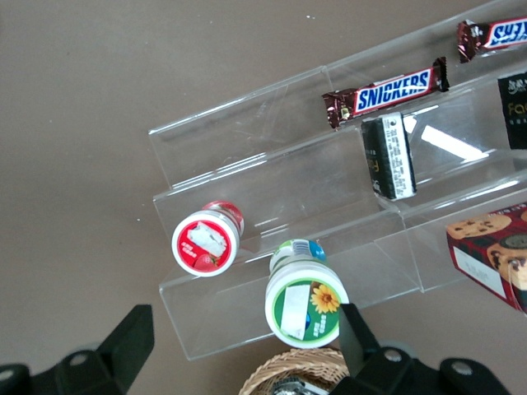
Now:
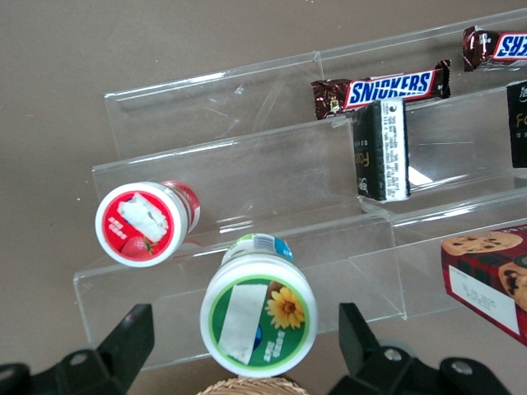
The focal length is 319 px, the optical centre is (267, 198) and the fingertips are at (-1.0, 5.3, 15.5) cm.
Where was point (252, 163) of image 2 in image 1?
[281, 177]
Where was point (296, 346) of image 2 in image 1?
[335, 324]
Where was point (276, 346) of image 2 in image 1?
[321, 326]
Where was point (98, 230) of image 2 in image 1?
[175, 252]
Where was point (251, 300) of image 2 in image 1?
[299, 296]
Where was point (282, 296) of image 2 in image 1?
[321, 291]
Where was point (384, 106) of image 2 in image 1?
[385, 122]
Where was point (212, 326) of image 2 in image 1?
[274, 317]
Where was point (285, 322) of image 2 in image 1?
[325, 308]
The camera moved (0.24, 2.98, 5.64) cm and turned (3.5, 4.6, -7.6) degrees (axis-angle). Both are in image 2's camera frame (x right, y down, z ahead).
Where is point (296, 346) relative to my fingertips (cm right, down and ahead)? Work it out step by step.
In image 1: (335, 324)
Lens distortion: small
Without the rotation = (335, 324) rotated by (-3.5, -4.6, 7.6) degrees = (291, 352)
Parallax in y = 352 - 346 = 6 px, too small to triangulate
Depth by eye: about 14.4 cm
Right of the camera = (x - centre x) * depth / focal length = (296 - 267) * 14.4 / 319 = 1.3 cm
Down from the camera = (y - centre y) * depth / focal length = (346 - 198) * 14.4 / 319 = 6.7 cm
Offset = (right, down, depth) - fingertips = (1.3, 6.7, 14.4) - (-1.0, 5.3, 15.5) = (2.3, 1.4, -1.1) cm
Between the fingers? maybe
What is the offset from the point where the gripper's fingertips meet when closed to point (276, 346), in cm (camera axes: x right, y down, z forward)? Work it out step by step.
In image 1: (321, 326)
Lens distortion: small
Without the rotation = (321, 326) rotated by (-3.5, -4.6, 7.6) degrees = (277, 353)
Parallax in y = 353 - 346 = 7 px, too small to triangulate
Depth by eye: about 14.4 cm
Right of the camera = (x - centre x) * depth / focal length = (276 - 267) * 14.4 / 319 = 0.4 cm
Down from the camera = (y - centre y) * depth / focal length = (346 - 198) * 14.4 / 319 = 6.7 cm
Offset = (right, down, depth) - fingertips = (0.4, 6.7, 14.4) - (-1.0, 5.3, 15.5) = (1.4, 1.4, -1.1) cm
Between the fingers? maybe
